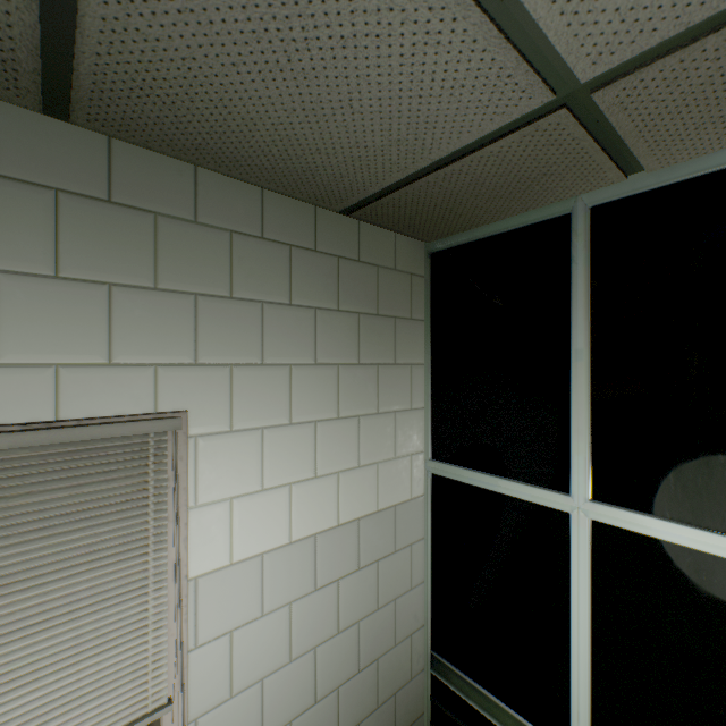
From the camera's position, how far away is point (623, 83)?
885mm

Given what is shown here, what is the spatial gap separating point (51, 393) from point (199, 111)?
0.88 m

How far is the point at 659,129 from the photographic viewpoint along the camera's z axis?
3.48ft

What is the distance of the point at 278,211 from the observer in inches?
58.6

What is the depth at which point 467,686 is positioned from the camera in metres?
1.89

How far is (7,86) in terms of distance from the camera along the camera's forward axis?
0.90 meters

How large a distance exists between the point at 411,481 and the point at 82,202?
1836 millimetres

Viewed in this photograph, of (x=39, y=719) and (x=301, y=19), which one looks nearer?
(x=301, y=19)

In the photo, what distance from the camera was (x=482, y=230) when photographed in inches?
71.1

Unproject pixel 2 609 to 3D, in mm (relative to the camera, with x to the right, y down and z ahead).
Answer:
(-928, 636, 936)

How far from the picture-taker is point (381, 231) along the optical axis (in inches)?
73.5

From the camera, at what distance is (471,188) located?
1.42 meters

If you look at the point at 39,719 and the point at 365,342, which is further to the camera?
the point at 365,342

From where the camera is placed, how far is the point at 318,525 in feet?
5.30

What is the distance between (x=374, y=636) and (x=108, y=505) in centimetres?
147

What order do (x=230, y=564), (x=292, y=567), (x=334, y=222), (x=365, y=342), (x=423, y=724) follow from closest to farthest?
1. (x=230, y=564)
2. (x=292, y=567)
3. (x=334, y=222)
4. (x=365, y=342)
5. (x=423, y=724)

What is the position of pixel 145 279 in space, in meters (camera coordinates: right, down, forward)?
(-0.71, -0.27, 1.18)

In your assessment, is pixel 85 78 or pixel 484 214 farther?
pixel 484 214

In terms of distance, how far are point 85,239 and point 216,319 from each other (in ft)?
1.42

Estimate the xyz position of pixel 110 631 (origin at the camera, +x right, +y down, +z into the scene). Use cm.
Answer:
(-75, 80, 108)

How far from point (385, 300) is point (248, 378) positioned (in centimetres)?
83

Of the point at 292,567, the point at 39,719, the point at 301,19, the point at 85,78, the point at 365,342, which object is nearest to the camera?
the point at 301,19

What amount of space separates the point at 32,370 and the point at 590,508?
6.41ft
